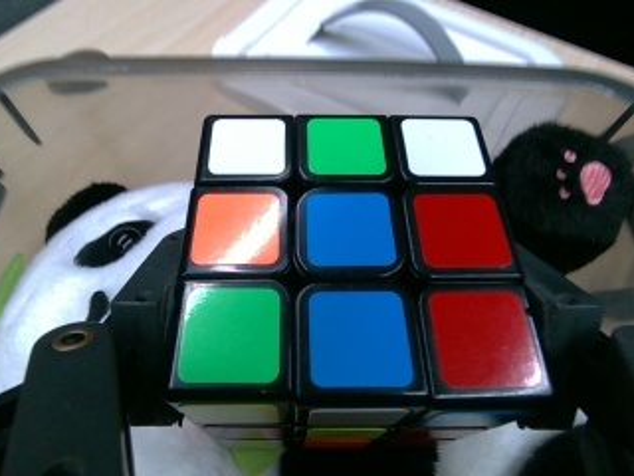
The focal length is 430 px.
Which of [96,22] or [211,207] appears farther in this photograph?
[96,22]

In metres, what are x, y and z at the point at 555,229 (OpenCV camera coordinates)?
(0.071, -0.003, 0.131)

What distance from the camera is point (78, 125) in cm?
15.5

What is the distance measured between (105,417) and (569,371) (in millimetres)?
71

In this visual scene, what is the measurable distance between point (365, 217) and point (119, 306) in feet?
0.146

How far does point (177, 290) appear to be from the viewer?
7.0cm

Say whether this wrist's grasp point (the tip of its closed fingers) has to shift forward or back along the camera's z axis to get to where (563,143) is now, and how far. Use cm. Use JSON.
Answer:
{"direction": "forward", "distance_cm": 2.3}

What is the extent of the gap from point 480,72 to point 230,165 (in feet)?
0.356

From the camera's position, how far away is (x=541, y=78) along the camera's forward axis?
0.150m

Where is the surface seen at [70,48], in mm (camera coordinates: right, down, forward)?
(-200, -153, 337)

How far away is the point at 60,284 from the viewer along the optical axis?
0.114m

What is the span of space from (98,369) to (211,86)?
0.118m

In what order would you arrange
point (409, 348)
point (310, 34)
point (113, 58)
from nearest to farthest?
point (409, 348), point (113, 58), point (310, 34)

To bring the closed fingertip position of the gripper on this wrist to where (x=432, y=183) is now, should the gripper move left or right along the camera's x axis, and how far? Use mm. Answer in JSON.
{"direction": "right", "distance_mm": 17}

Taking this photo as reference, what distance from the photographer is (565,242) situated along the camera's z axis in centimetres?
13.2

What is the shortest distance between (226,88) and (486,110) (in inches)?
3.68

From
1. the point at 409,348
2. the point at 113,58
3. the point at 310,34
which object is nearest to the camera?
the point at 409,348

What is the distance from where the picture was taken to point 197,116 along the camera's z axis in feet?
0.531

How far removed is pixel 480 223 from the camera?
78mm

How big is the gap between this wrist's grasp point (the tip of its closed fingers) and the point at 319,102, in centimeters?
7.3

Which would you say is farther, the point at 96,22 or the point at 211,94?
the point at 96,22

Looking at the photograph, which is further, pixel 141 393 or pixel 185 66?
pixel 185 66

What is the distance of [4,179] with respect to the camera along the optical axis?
145mm

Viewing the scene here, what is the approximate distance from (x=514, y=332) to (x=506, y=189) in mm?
79

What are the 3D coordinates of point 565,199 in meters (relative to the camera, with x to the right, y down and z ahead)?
(0.074, -0.012, 0.132)

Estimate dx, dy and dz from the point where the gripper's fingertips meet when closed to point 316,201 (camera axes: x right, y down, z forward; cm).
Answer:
(-0.5, -1.4, -3.5)

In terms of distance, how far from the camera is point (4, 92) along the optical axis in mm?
137
